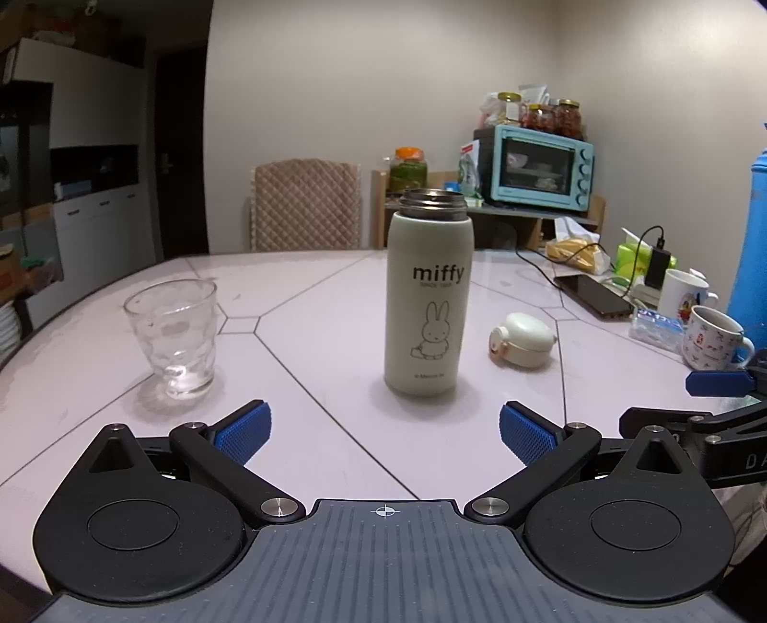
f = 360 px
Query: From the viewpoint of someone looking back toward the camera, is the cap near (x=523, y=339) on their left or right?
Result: left
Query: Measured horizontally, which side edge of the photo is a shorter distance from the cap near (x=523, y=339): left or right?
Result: right
